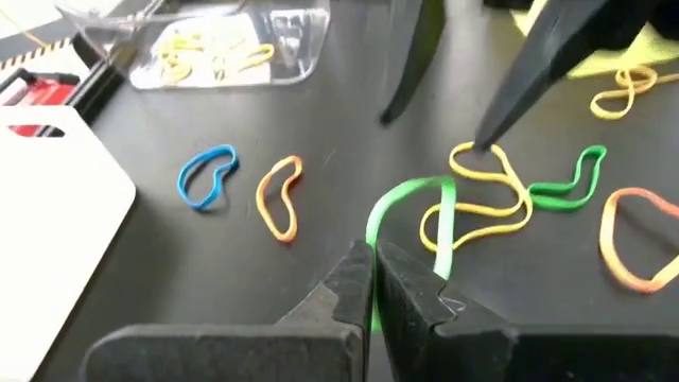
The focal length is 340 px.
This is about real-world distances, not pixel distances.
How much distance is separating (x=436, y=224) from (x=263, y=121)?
19.2 cm

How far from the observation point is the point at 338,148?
29.8 centimetres

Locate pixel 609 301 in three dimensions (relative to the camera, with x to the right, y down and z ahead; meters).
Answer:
(0.155, 0.063, 0.197)

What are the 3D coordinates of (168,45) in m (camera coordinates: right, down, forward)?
(-0.185, -0.158, 0.361)

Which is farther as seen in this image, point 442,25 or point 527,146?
point 527,146

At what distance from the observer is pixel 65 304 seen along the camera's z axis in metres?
0.24

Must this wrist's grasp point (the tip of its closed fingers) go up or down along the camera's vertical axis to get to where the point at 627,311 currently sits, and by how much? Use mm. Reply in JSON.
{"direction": "down", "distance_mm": 48}

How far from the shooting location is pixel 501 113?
11.5 cm

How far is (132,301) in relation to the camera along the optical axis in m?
0.24

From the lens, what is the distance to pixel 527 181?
25.1 cm

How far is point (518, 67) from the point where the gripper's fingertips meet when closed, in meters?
0.08

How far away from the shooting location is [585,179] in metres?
0.24

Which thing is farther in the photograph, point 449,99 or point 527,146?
point 449,99

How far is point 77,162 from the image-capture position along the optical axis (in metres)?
0.24

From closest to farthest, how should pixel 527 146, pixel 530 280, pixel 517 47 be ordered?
pixel 530 280 → pixel 527 146 → pixel 517 47

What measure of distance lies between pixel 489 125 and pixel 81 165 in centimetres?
26.7

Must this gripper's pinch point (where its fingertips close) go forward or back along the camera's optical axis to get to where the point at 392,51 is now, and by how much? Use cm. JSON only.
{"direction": "forward", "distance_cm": 2.3}

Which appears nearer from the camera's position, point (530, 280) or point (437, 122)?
point (530, 280)

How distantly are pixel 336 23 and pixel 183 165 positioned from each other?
24.9 centimetres

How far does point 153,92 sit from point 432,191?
0.33 m

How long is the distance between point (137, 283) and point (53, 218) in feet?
0.23

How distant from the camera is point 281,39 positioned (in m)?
0.33

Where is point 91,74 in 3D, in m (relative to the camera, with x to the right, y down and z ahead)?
(-0.291, -0.139, 0.395)

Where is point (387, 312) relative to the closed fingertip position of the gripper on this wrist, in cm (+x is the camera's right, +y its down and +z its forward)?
(0.1, 1.1, -2.3)

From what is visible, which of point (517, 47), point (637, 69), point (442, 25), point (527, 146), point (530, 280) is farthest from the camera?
point (517, 47)

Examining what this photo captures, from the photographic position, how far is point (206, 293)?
238 millimetres

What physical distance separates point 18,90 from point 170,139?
1.45 metres
